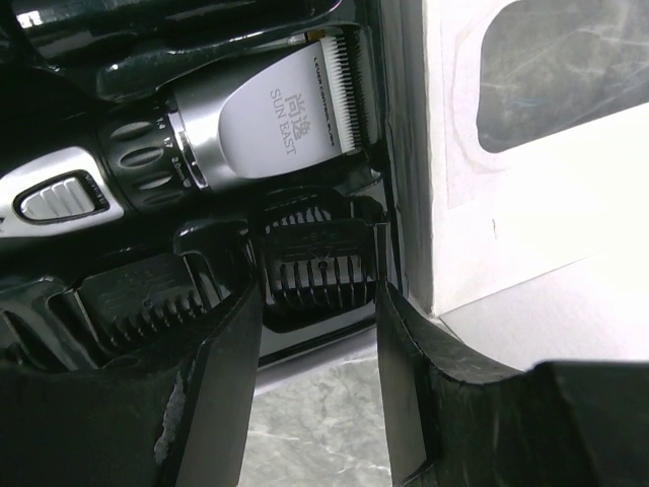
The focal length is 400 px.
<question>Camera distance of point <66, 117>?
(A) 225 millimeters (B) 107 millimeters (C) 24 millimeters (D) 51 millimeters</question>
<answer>B</answer>
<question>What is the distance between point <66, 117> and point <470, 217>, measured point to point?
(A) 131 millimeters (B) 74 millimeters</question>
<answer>A</answer>
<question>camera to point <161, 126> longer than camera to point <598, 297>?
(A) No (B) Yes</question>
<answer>A</answer>
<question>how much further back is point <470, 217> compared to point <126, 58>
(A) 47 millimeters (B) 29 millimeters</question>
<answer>A</answer>
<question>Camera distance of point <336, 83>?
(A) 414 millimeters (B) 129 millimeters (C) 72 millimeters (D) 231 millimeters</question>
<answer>B</answer>
